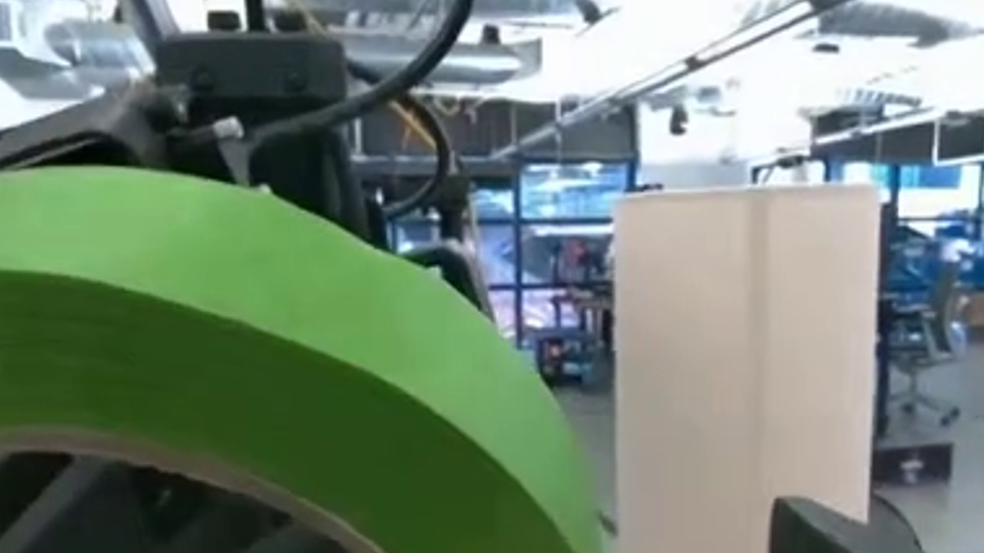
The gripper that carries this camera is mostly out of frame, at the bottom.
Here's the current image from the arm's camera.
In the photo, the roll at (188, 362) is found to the left of the gripper.
